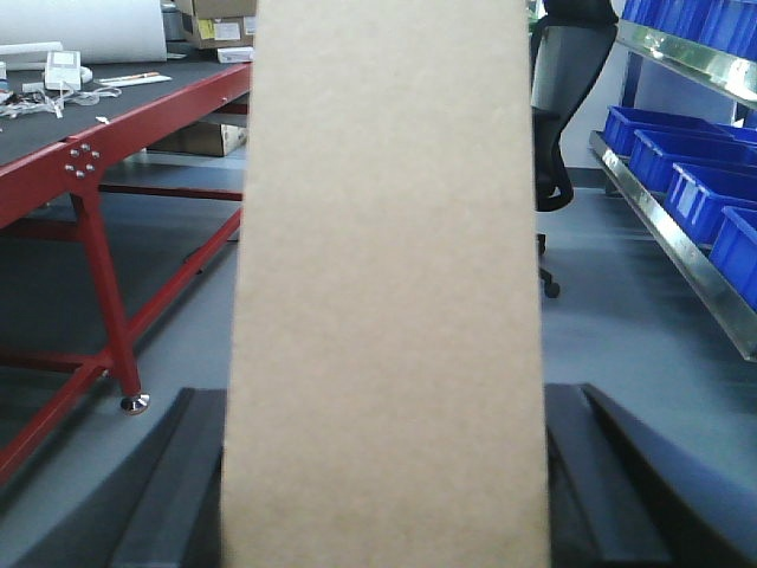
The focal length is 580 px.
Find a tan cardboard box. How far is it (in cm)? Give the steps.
Pixel: (385, 284)
Edges: (237, 284), (537, 284)
Apparent size = 537 - 237 = 300 px
Physical size ~ 4.3 cm
Depth = focal length * physical size / apparent size = 580 * 4.3 / 300 = 8.3 cm
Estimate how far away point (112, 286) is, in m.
1.524
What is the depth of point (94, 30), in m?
2.143
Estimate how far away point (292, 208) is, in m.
0.085
